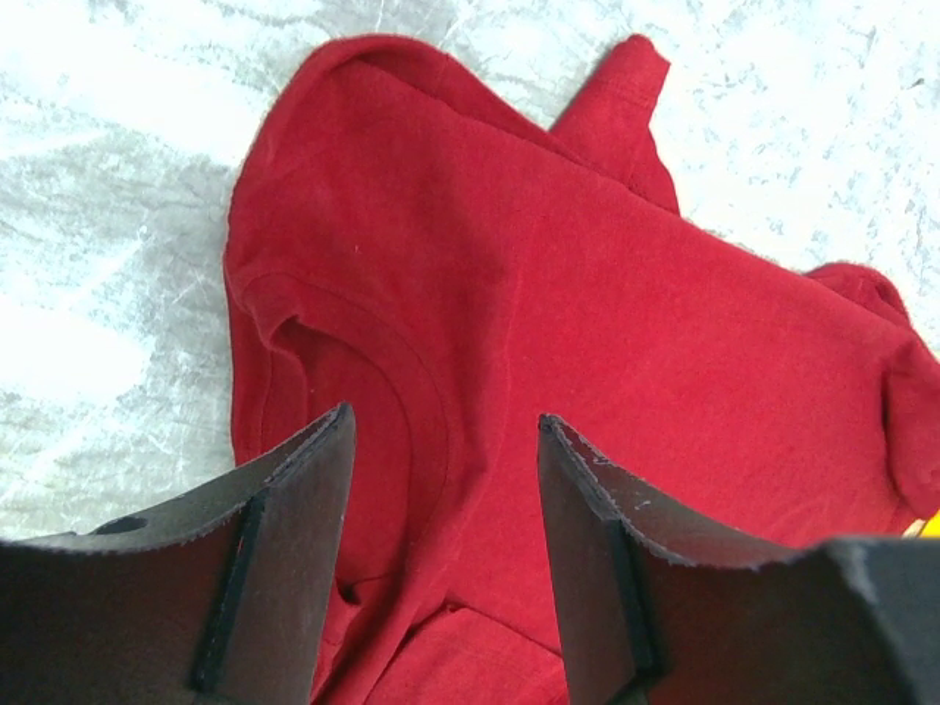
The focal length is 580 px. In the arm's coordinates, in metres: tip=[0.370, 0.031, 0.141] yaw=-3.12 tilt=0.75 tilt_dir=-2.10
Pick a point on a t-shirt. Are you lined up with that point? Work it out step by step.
T-shirt: pixel (451, 268)
Spot straight below the gripper: (336, 332)
Gap right in the image ≈ 0.053 m
Gap up in the image ≈ 0.027 m
Image right, in the arm's axes = (cos(yaw), sin(yaw)) = (cos(-3.12), sin(-3.12)) = (-1.000, -0.022)
Image up, in the arm's axes = (-sin(yaw), cos(yaw)) = (0.022, -1.000)
Move = gap right · image right + gap up · image up = 0.053 · (-1.000, -0.022) + 0.027 · (0.022, -1.000) = (-0.052, -0.028) m
Target = tip + move = (0.370, 0.031) + (-0.052, -0.028) = (0.318, 0.003) m
Length of the move = √((-0.052)² + (-0.028)²) = 0.059 m
Lined up (within 0.02 m)? 0.059 ≥ 0.02, so no
